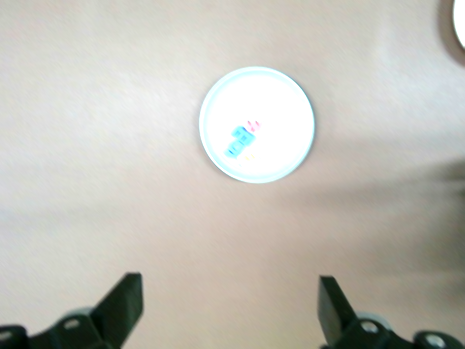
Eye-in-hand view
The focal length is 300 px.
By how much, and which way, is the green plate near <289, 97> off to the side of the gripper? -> right 3.2 in
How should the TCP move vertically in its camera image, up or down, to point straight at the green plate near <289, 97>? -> up
